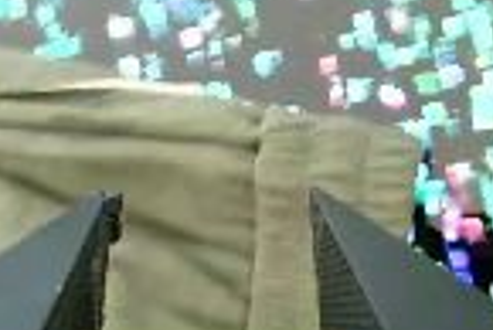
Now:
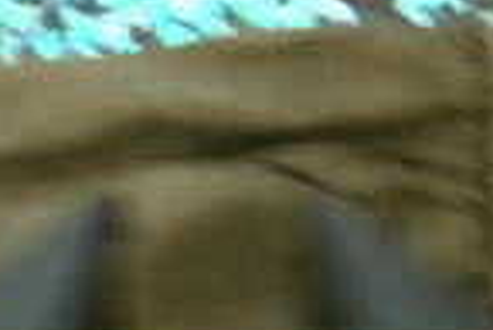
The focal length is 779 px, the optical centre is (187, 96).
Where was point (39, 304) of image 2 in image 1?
on the gripper
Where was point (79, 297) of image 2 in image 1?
on the gripper
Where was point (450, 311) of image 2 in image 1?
on the gripper
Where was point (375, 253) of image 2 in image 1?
on the gripper
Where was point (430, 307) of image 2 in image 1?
on the gripper
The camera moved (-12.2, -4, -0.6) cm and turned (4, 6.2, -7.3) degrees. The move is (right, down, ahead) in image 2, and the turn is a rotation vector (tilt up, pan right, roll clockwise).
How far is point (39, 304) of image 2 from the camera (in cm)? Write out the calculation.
Same point in image 1: it moves with the camera, so can't triangulate
Estimated depth ≈ 11.6 cm
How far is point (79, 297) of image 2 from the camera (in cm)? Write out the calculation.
Same point in image 1: it moves with the camera, so can't triangulate
Estimated depth ≈ 13.8 cm
